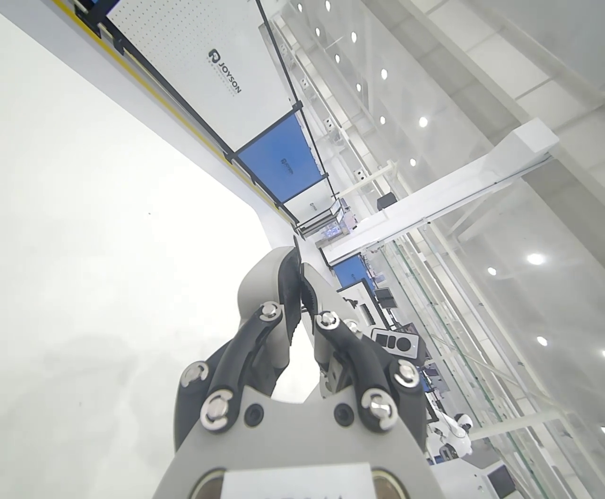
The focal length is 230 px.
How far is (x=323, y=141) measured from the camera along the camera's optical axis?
580.3 cm

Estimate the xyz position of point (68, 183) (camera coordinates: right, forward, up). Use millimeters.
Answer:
(-247, 223, 85)

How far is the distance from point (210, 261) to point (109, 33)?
7.078 ft

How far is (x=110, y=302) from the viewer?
0.210 m

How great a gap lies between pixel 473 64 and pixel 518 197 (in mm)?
2055

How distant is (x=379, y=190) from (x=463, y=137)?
196.6 centimetres

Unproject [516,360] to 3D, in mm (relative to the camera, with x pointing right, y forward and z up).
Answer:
(4166, 3981, -1864)

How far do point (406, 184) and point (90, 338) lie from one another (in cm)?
613.0

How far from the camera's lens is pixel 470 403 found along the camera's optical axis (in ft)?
15.155

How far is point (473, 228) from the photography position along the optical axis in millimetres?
4237

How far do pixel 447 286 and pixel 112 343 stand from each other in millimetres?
6039

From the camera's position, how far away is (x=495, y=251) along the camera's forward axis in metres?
3.945

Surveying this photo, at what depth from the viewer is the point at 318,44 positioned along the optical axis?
5661 mm

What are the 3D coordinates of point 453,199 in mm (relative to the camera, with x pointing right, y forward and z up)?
(2329, 3216, 972)

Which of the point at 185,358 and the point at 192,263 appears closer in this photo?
the point at 185,358

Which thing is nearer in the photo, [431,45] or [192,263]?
[192,263]

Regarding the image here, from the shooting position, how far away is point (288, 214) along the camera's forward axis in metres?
3.833

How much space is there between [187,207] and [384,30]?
20.092 ft

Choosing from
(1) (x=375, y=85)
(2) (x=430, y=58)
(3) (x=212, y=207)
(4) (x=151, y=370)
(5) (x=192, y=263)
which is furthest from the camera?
(1) (x=375, y=85)

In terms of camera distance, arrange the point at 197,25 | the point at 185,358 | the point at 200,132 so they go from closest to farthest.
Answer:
the point at 185,358 → the point at 197,25 → the point at 200,132

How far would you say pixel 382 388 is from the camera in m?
0.067

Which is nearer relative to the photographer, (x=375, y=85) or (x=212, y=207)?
(x=212, y=207)

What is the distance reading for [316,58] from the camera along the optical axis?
5.840m
